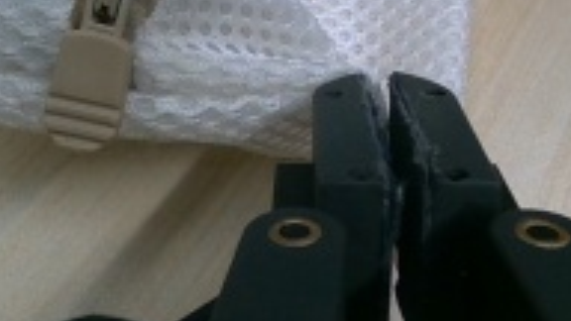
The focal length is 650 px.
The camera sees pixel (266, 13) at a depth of 10.7 cm.
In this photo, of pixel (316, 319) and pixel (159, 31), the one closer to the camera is pixel (316, 319).
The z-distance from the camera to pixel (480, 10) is 14.1 cm.
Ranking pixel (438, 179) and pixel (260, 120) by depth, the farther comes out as pixel (260, 120).
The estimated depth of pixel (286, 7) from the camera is 10.8 cm.
